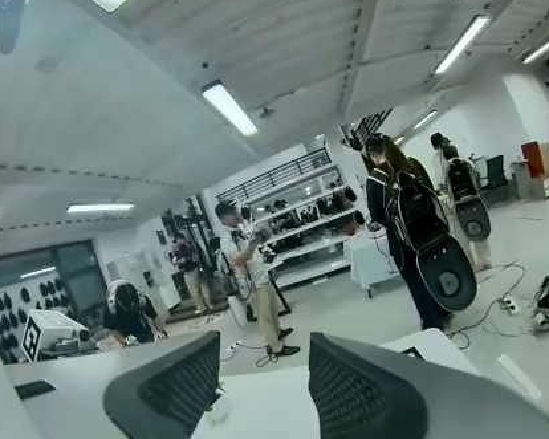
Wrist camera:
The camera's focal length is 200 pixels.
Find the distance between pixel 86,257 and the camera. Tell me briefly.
Roughly 3.56 meters from the viewpoint.
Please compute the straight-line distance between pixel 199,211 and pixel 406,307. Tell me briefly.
About 4.55 meters.
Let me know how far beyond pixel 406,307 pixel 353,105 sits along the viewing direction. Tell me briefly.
by 1.99 meters
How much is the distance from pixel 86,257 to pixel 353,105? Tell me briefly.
Just about 6.74 meters.
